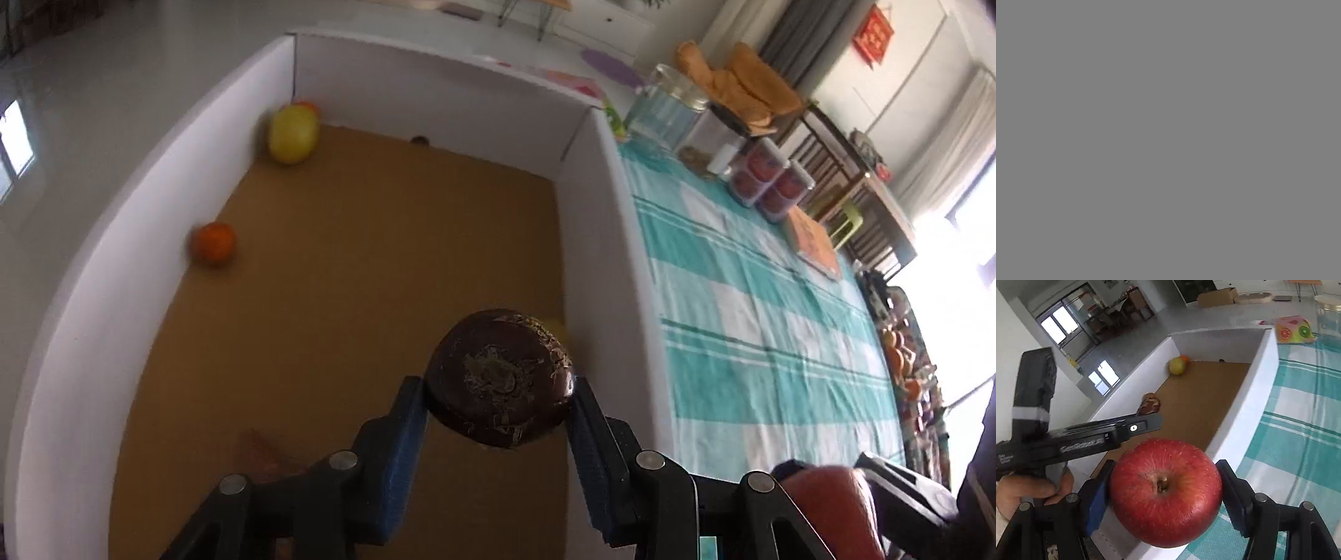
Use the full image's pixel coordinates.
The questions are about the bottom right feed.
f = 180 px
farthest of the box @ 1262,392 and the red apple @ 1165,491: box
distance from camera to pixel 1038,303 (meters): 2.89
depth at pixel 1152,491 (meters): 0.08
camera-to-pixel 1192,453 distance (meters): 0.10
measured depth of pixel 1163,361 (meters): 0.48
real distance the red apple @ 1165,491 to the box @ 1262,392 (meters): 0.26
direct distance pixel 1057,314–pixel 1199,301 (meters): 3.91
